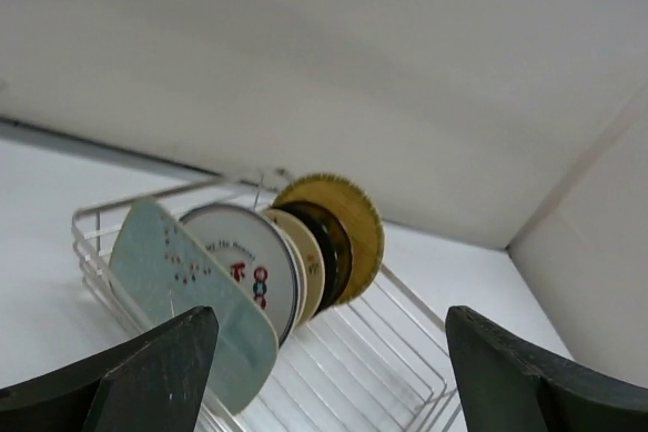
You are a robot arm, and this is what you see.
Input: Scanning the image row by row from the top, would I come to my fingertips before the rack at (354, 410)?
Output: Yes.
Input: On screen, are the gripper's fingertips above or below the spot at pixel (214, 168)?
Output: Below.
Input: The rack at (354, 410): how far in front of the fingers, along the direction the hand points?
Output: 0.120 m.
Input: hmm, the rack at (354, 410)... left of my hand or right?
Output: Right.
